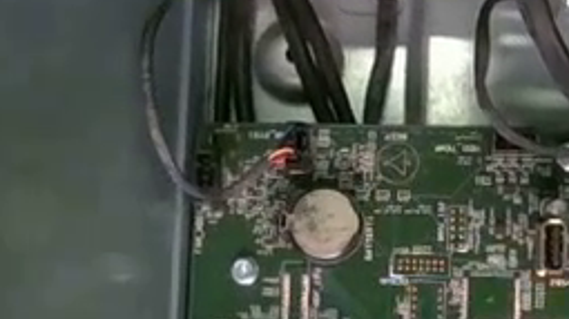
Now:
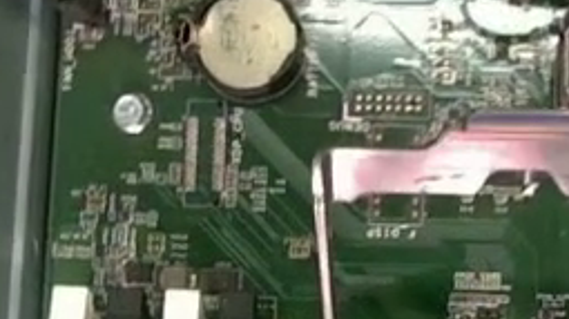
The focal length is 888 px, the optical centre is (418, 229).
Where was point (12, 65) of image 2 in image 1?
[166, 245]
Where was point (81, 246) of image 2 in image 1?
out of view
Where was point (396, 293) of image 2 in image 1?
out of view
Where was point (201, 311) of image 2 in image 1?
out of view
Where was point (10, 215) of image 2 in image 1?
out of view
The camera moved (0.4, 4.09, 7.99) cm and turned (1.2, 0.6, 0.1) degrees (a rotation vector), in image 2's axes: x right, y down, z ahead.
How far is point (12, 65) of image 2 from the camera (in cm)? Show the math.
Match in image 1: (166, 245)
Lens distortion: small
Without the rotation = (166, 245) rotated by (-1.2, -0.6, -0.1) degrees = (156, 264)
Parallax in y = 264 − 65 = 199 px
Pixels from centre = 264 − 229 = 35 px
Depth = (focal length × move down − pixels from centre × move ahead) ÷ parallax = (888 × 4.09 − 35 × 7.99) ÷ 199 = (3631.92 − 279.65) ÷ 199 = 3352.27 ÷ 199 = 16.8 cm
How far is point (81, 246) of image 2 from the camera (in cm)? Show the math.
Match in image 1: out of view, so can't triangulate
Depth ≈ 17.6 cm
